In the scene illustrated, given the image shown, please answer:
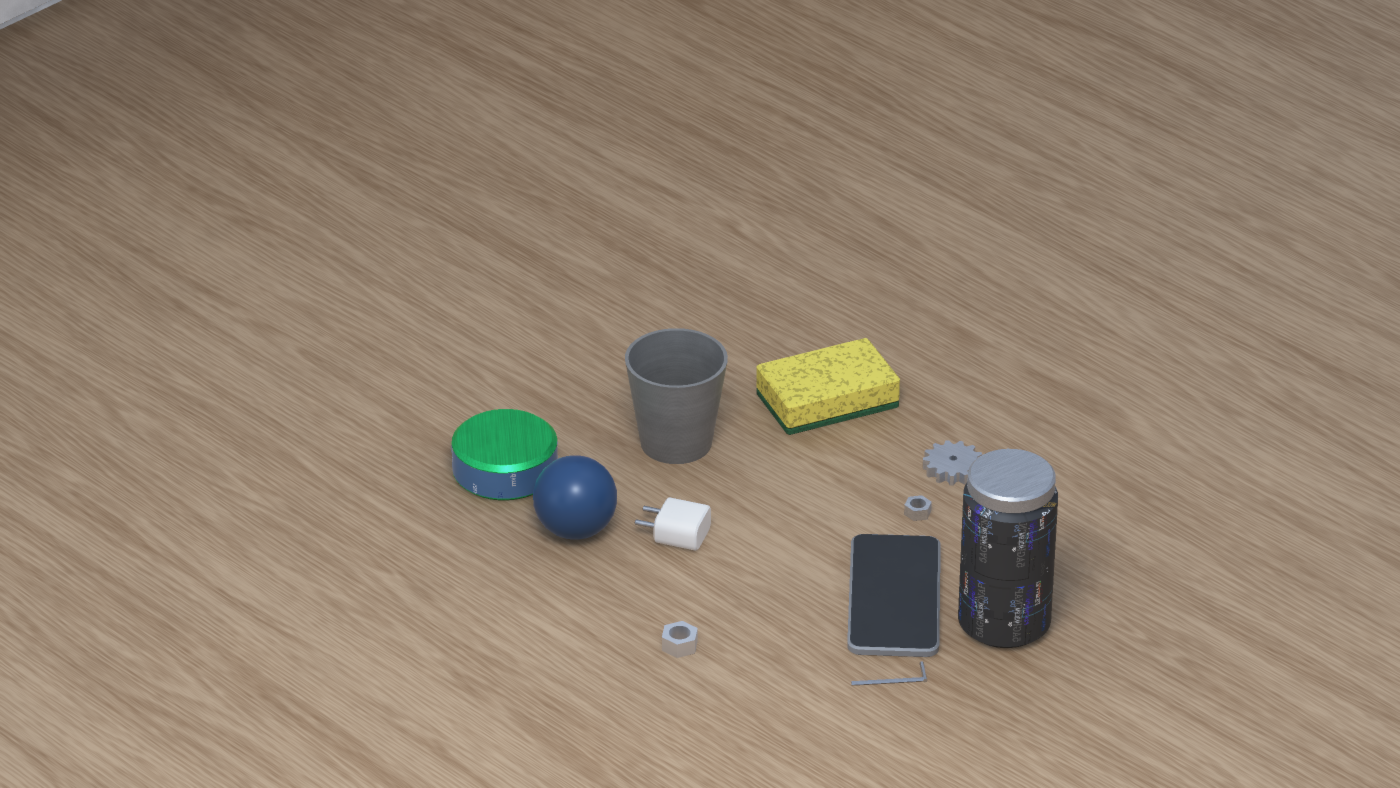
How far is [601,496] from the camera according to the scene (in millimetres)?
3829

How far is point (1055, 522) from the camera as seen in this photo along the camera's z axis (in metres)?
3.71

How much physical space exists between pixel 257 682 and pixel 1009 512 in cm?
58.7

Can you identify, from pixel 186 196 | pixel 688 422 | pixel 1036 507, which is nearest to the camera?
pixel 1036 507

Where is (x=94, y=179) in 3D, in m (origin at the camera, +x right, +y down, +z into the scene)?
(-0.532, -0.188, 4.285)

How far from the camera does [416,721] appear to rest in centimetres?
368.1

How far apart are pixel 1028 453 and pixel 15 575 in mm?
800

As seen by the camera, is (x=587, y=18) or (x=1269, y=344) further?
(x=587, y=18)

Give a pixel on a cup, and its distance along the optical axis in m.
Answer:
(676,392), 3.891 m

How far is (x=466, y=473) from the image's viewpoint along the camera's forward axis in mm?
3900

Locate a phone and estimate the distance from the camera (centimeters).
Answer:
[894,595], 379.4 centimeters

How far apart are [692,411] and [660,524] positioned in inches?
4.41

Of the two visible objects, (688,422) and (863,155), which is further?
(863,155)

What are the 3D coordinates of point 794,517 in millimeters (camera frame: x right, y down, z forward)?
(75, 98, 3889)

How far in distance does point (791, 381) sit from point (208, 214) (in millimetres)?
580

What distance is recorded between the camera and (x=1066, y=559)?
384.6 centimetres

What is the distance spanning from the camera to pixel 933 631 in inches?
147.96

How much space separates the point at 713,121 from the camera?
14.322 feet

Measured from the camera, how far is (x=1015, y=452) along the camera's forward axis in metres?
3.72
